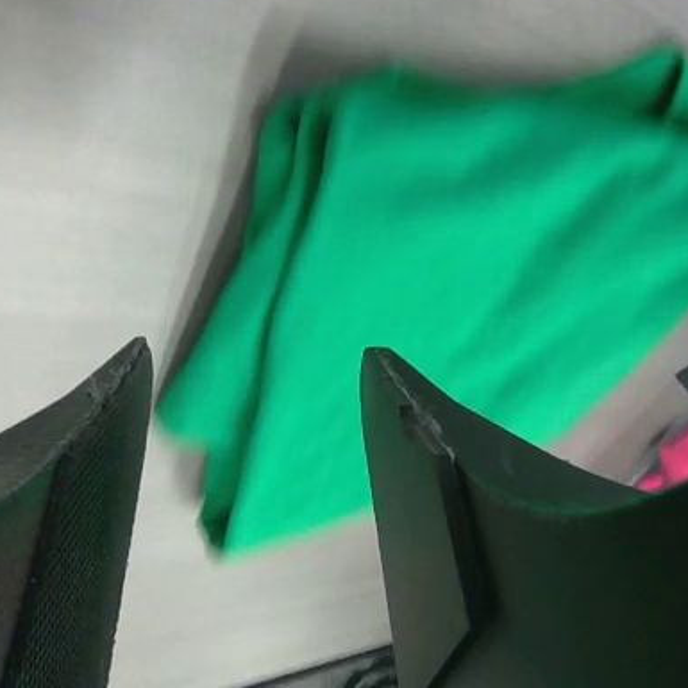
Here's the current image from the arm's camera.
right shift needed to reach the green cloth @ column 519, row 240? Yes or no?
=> Yes.
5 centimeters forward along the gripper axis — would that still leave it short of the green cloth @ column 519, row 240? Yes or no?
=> Yes.
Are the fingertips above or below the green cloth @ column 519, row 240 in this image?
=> Below.
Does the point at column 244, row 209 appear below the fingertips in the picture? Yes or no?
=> No.
